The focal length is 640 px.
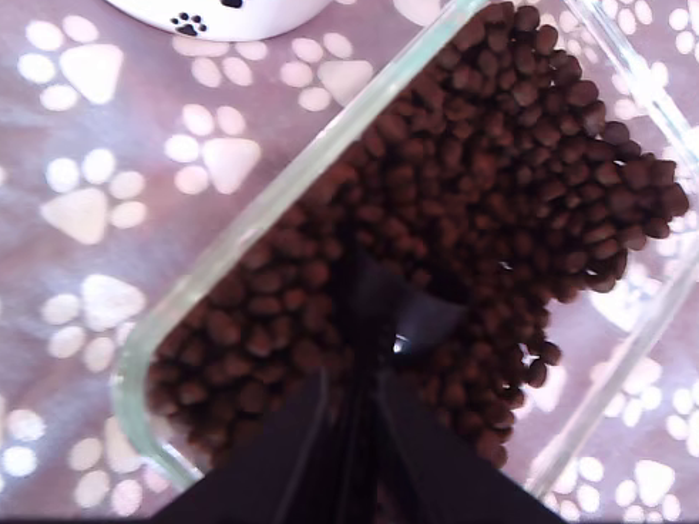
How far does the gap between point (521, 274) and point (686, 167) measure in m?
0.130

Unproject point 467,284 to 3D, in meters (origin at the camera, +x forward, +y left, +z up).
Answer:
(0.196, -0.036, -0.007)

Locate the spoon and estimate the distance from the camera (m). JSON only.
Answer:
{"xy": [406, 316], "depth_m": 0.175}

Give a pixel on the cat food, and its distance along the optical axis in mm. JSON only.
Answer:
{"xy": [503, 153], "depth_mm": 210}

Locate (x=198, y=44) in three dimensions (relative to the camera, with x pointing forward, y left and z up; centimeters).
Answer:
(22.8, 5.4, 7.7)

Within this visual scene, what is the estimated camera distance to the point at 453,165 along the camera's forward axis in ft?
0.654

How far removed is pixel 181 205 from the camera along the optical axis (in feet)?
0.730

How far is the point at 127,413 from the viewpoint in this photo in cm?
20.9

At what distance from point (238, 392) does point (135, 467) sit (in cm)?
7.3

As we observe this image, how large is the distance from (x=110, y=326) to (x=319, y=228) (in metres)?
0.084

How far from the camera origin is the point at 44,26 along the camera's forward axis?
0.694 feet

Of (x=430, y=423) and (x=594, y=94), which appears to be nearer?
(x=430, y=423)

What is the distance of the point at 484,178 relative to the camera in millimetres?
206

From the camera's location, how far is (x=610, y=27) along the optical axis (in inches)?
11.18

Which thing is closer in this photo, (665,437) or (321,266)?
(321,266)

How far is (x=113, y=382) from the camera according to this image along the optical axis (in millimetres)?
211

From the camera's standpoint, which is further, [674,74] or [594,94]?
[674,74]

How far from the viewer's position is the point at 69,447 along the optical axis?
0.680 ft

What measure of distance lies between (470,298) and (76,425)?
0.132 m
